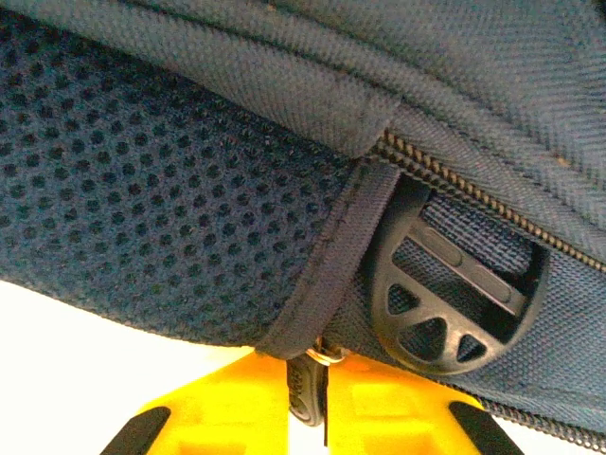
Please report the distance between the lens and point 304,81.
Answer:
5.5 cm
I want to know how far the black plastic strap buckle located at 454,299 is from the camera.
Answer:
6.7 cm
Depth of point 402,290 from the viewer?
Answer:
6.7 cm
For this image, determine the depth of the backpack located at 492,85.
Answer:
5.5 cm
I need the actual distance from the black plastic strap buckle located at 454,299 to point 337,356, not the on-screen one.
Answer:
2.8 cm
